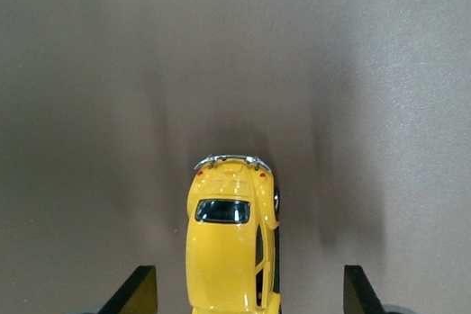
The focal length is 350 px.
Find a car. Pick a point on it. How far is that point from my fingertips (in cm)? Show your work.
Where the fingertips would meet: pixel (250, 275), depth ≈ 16.4 cm
Car: pixel (231, 246), depth ≈ 16.0 cm
Forward = object depth - fingertip depth = 16.0 - 16.4 = -0.4 cm
Right of the fingertips ≈ -0.8 cm
Down from the fingertips ≈ -1.5 cm
Total distance = √(forward² + right² + down²) = √((-0.4)² + (-0.8)² + (-1.5)²) = 1.7 cm
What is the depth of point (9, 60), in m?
0.20
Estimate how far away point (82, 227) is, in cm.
21.0
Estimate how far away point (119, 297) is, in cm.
12.4
